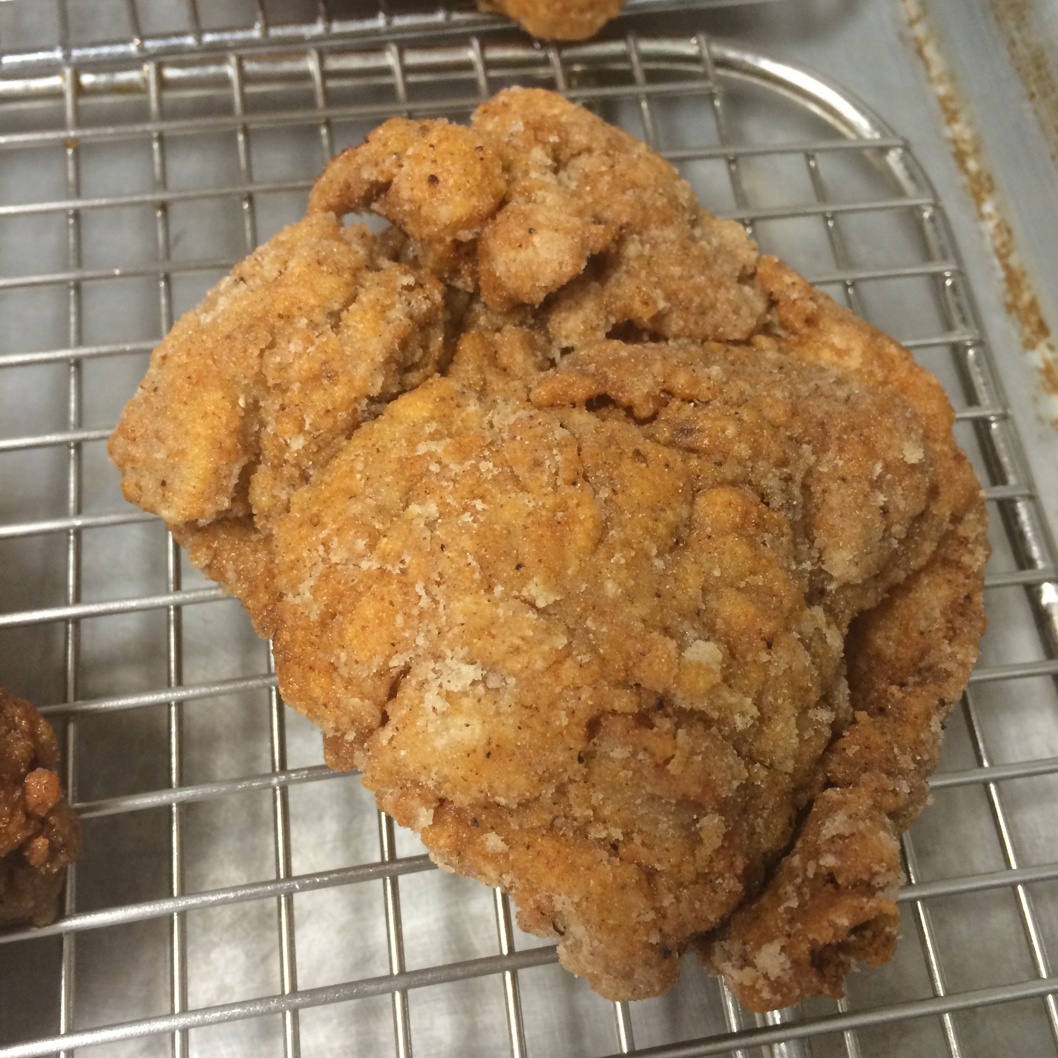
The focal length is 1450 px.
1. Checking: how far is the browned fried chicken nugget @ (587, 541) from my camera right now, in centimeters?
17.3 cm.
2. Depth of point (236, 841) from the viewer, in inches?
9.1 in.
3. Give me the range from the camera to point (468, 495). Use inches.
7.0 in.
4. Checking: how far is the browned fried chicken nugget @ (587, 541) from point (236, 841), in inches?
3.6 in.
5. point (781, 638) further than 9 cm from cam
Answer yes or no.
Yes.
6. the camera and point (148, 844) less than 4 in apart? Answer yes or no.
No.
